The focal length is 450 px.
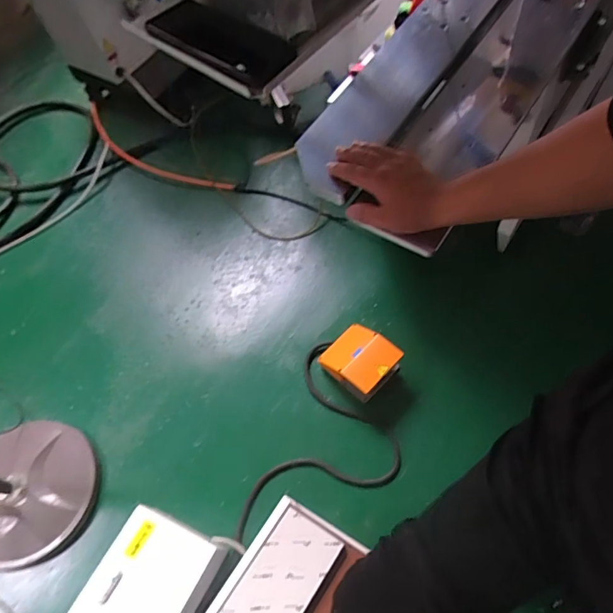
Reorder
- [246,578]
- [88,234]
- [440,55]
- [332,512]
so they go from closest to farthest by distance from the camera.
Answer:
[440,55]
[246,578]
[332,512]
[88,234]

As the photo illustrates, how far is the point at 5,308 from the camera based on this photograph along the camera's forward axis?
1.813 meters

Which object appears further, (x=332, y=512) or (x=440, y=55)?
(x=332, y=512)

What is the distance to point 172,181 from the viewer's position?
202.5 cm

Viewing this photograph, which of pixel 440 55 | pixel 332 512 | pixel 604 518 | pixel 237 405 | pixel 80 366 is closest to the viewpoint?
pixel 604 518

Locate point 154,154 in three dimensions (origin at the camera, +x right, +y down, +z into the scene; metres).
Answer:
(-0.610, -0.610, 2.073)

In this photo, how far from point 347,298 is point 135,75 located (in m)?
1.259

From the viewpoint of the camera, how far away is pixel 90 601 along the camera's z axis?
1.141 m

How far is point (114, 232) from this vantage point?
1948 millimetres

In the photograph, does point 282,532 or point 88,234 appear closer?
point 282,532

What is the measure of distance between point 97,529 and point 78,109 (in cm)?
183.7

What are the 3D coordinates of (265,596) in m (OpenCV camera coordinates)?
(-0.085, 0.609, 0.902)

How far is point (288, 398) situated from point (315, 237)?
67.0 centimetres

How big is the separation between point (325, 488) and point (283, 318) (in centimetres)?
60.4

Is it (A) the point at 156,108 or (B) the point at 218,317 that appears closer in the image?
(B) the point at 218,317

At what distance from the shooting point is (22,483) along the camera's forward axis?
1.381 metres

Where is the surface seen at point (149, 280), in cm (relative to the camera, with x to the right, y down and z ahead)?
(-56.8, -8.5, 180.1)

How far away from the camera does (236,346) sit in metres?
1.581

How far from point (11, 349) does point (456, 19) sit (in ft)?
5.588

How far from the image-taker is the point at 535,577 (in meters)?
0.438

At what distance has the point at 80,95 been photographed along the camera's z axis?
2.340m

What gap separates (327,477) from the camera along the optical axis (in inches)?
53.21

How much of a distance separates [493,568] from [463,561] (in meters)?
0.033
